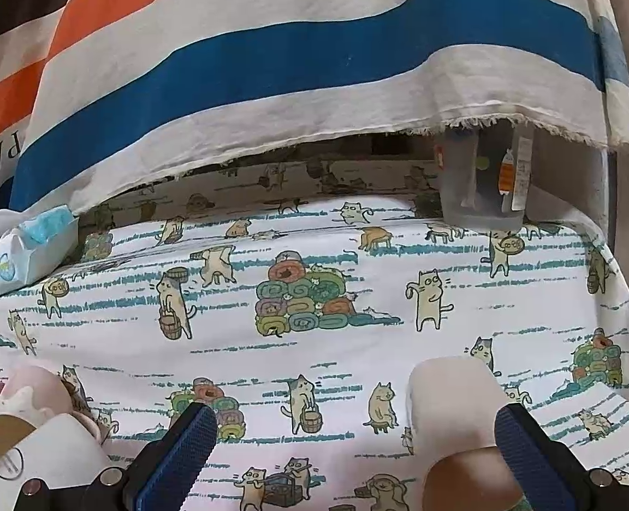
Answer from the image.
The distance from the camera to pixel x=474, y=64 is 17 cm.
Pixel x=326, y=375 has a depth from the camera of 26 cm.
Measured from the camera, pixel x=584, y=179 is 27 cm away.
The extra depth of pixel x=214, y=237 over pixel x=333, y=48 is 5 cm.
